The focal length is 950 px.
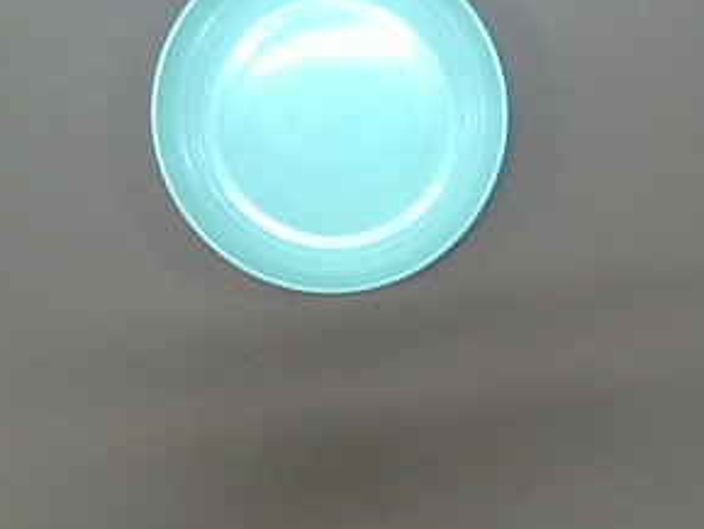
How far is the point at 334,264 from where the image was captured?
1.791 feet

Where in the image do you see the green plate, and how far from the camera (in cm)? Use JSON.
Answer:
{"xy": [327, 118], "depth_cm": 54.2}

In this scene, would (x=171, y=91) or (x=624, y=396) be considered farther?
(x=624, y=396)

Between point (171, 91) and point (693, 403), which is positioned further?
point (693, 403)

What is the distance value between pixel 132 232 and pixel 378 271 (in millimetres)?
147

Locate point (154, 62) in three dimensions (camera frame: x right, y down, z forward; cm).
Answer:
(-11.3, -11.7, 54.5)

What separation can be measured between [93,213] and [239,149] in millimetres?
95

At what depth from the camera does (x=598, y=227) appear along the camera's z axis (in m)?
0.553

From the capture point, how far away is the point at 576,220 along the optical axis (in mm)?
553

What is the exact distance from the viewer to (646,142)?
544 millimetres

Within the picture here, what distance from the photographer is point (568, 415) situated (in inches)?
22.48

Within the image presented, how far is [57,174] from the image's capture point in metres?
0.556

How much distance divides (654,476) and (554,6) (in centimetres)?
29.0

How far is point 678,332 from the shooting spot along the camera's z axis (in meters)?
0.561

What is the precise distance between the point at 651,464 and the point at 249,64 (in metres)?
0.340

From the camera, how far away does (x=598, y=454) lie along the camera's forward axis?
57.4 cm

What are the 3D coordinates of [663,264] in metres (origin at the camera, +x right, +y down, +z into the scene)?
(0.186, 0.000, 0.555)
